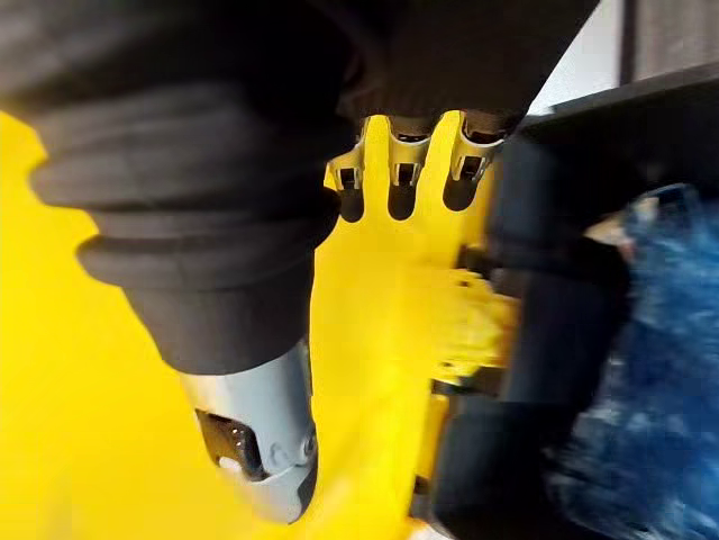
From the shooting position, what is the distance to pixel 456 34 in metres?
0.061

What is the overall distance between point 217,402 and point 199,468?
0.180m

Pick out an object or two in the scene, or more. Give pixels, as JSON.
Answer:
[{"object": "large trash can", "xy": [539, 293]}]

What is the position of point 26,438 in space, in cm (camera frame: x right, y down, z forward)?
(-16.8, 8.1, 17.2)

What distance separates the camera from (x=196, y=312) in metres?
0.060

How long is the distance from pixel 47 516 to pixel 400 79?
266 millimetres

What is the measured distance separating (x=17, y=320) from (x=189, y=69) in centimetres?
19.8

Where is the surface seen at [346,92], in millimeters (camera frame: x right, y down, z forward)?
(-1, -38, 68)

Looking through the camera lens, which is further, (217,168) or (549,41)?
(549,41)

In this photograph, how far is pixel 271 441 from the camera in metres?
0.071

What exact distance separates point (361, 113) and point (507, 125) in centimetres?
6.2

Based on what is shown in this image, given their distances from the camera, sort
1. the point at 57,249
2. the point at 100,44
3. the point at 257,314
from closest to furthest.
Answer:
the point at 100,44, the point at 257,314, the point at 57,249

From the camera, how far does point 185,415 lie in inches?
7.60

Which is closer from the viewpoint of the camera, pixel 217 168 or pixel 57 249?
pixel 217 168

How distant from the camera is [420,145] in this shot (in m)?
0.154

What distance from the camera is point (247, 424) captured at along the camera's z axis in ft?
0.223

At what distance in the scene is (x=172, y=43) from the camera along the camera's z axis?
4.1cm

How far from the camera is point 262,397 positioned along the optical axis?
6.8 centimetres
